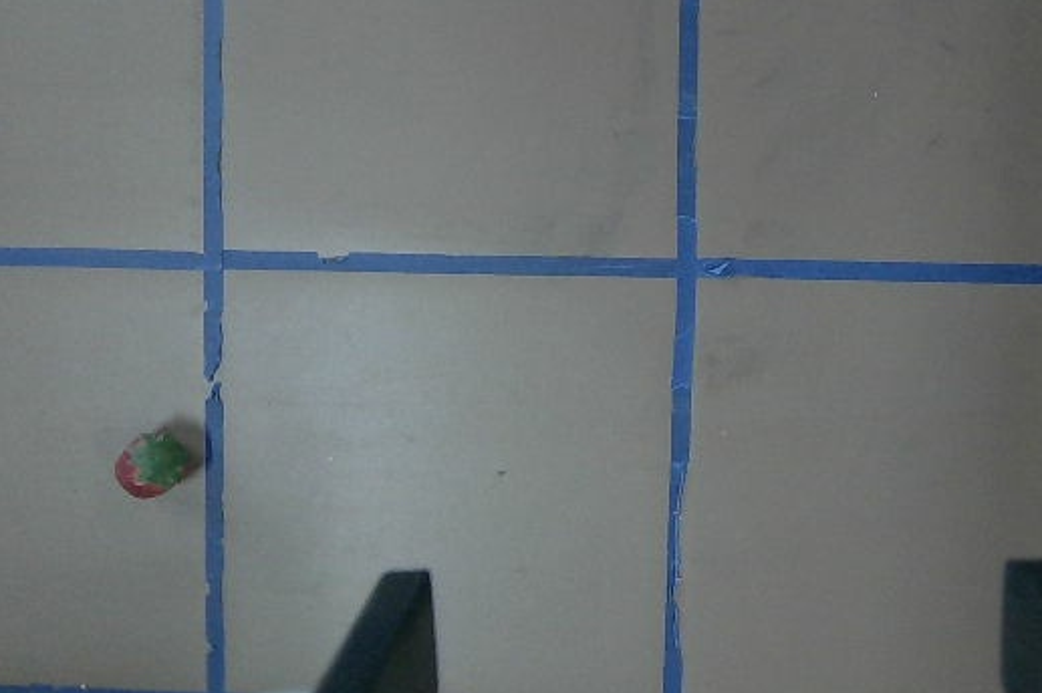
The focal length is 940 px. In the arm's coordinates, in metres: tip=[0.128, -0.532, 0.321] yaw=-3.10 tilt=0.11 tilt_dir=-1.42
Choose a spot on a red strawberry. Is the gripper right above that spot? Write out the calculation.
Red strawberry: pixel (158, 460)
Spot straight below the gripper: (680, 364)
Gap right in the image: about -0.260 m
Gap up in the image: about -0.040 m
Image right, in the arm's axes = (cos(yaw), sin(yaw)) = (cos(-3.10), sin(-3.10)) = (-0.999, -0.042)
Image up, in the arm's axes = (-sin(yaw), cos(yaw)) = (0.042, -0.999)
Move = gap right * image right + gap up * image up = -0.260 * (-0.999, -0.042) + (-0.040) * (0.042, -0.999) = (0.258, 0.051) m
Goal = tip + move = (0.128, -0.532) + (0.258, 0.051) = (0.386, -0.481) m
Distance to move = sqrt(0.258^2 + 0.051^2) = 0.263 m
Lined up (within 0.02 m)? 0.263 >= 0.02, so no
